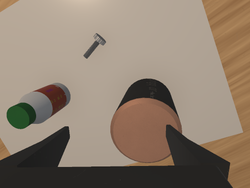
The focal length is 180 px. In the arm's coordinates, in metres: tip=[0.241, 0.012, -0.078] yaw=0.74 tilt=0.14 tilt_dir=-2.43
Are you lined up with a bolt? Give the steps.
Bolt: at (95, 45)
Where the gripper would land: (121, 120)
Gap right in the picture ~ -0.053 m
Gap up in the picture ~ 0.074 m
Picture right, in the arm's axes = (cos(yaw), sin(yaw)) = (cos(0.74), sin(0.74)) = (0.738, 0.674)
Picture up, in the arm's axes = (-sin(yaw), cos(yaw)) = (-0.674, 0.738)
Move = gap right * picture right + gap up * picture up = -0.053 * (0.738, 0.674) + 0.074 * (-0.674, 0.738) = (-0.089, 0.019) m
Target = tip + move = (0.241, 0.012) + (-0.089, 0.019) = (0.152, 0.031) m
Length of the move = sqrt((-0.089)**2 + 0.019**2) = 0.091 m
Lined up (within 0.02 m)? 0.091 >= 0.02, so no
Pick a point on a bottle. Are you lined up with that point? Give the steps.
Bottle: at (38, 106)
Where the gripper would land: (121, 120)
Gap right in the picture ~ -0.113 m
Gap up in the picture ~ 0.000 m
Picture right, in the arm's axes = (cos(yaw), sin(yaw)) = (cos(0.74), sin(0.74)) = (0.738, 0.674)
Picture up, in the arm's axes = (-sin(yaw), cos(yaw)) = (-0.674, 0.738)
Move = gap right * picture right + gap up * picture up = -0.113 * (0.738, 0.674) + 0.000 * (-0.674, 0.738) = (-0.083, -0.076) m
Target = tip + move = (0.241, 0.012) + (-0.083, -0.076) = (0.158, -0.064) m
Length of the move = sqrt((-0.083)**2 + (-0.076)**2) = 0.113 m
Lined up (within 0.02 m)? 0.113 >= 0.02, so no
